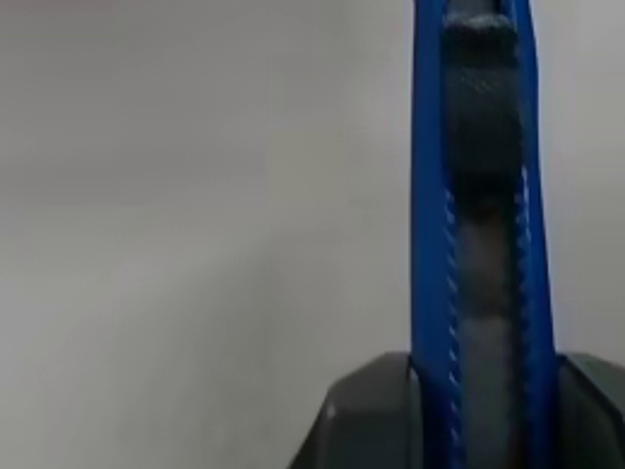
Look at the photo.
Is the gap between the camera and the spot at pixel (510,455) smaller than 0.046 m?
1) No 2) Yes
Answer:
1
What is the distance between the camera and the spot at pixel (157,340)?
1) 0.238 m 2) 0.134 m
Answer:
2
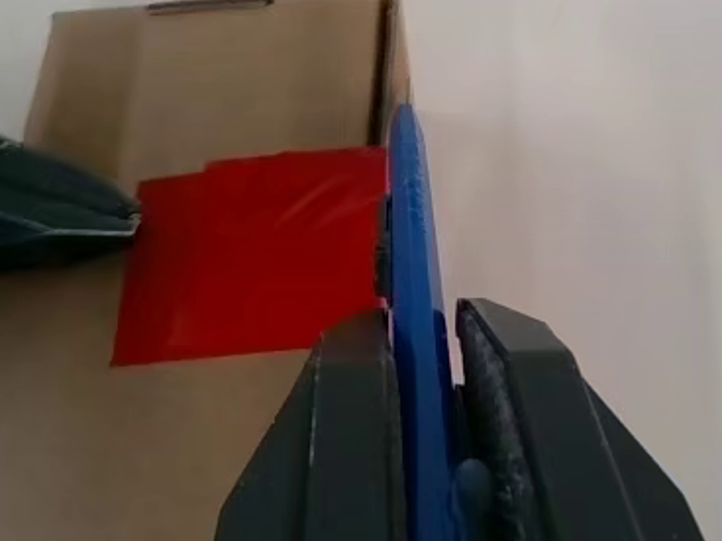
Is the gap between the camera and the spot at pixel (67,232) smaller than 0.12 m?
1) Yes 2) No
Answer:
2
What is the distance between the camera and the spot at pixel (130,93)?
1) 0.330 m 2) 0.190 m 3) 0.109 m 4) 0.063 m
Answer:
2
